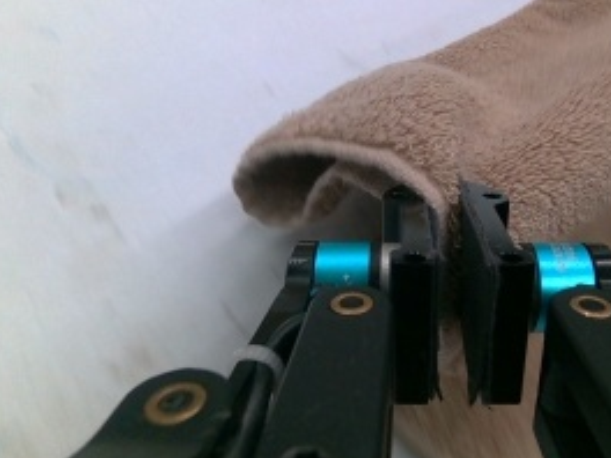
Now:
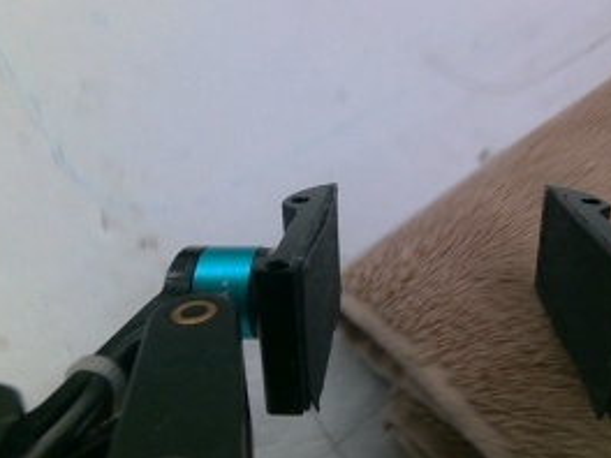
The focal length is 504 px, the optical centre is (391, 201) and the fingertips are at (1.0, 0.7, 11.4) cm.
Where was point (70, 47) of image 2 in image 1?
[22, 56]
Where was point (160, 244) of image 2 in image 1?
[110, 209]
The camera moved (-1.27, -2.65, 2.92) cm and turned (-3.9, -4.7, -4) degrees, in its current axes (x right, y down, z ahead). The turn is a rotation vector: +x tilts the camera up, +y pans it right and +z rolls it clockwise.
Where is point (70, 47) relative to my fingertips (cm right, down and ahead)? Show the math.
Same point in image 1: (22, 56)
Lens distortion: small
Corrected for the turn = (22, 56) rotated by (3.9, 4.7, 4) degrees = (86, 4)
Parallax in y = 4 - 47 = -43 px
Pixels from centre = 4 - 201 = -197 px
Depth = (focal length * move down - pixels from centre * move ahead) / parallax = (504 * (-2.65) - (-197) * 2.92) / (-43) = (-1335.6 - (-575.24)) / (-43) = -760.36 / (-43) = 17.7 cm
Right of the camera ≈ -11.4 cm
Down from the camera ≈ -5.5 cm
Offset = (right, down, depth) - fingertips = (-11.4, -5.5, 17.7) - (1.0, 0.7, 11.4) = (-12.4, -6.2, 6.3) cm
Between the fingers? no
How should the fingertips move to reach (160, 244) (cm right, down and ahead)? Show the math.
Same point in image 1: (110, 209)
Lens distortion: small
Corrected for the turn = (110, 209) rotated by (3.9, 4.7, 4) degrees = (163, 158)
Parallax in y = 158 - 244 = -86 px
Pixels from centre = 158 - 201 = -43 px
Depth = (focal length * move down - pixels from centre * move ahead) / parallax = (504 * (-2.65) - (-43) * 2.92) / (-86) = (-1335.6 - (-125.56)) / (-86) = -1210.04 / (-86) = 14.1 cm
Right of the camera = (x - centre x) * depth / focal length = (160 - 391) * 14.1 / 504 = -6.5 cm
Down from the camera = (y - centre y) * depth / focal length = (244 - 201) * 14.1 / 504 = 1.2 cm
Offset = (right, down, depth) - fingertips = (-6.5, 1.2, 14.1) - (1.0, 0.7, 11.4) = (-7.5, 0.5, 2.7) cm
Between the fingers? no
